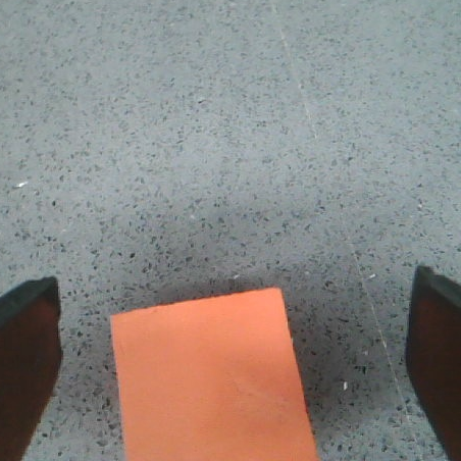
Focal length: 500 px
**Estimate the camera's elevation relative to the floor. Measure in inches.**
9.1 inches

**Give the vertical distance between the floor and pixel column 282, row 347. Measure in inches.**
2.4 inches

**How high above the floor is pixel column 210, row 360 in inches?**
2.4 inches

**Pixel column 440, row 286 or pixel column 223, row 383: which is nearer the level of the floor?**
Pixel column 223, row 383

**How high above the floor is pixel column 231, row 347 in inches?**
2.4 inches

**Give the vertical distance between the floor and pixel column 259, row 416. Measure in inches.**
2.4 inches

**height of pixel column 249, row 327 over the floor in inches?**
2.4 inches

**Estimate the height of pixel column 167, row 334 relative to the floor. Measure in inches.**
2.4 inches

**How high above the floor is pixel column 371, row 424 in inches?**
0.0 inches

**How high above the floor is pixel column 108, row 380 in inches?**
0.0 inches

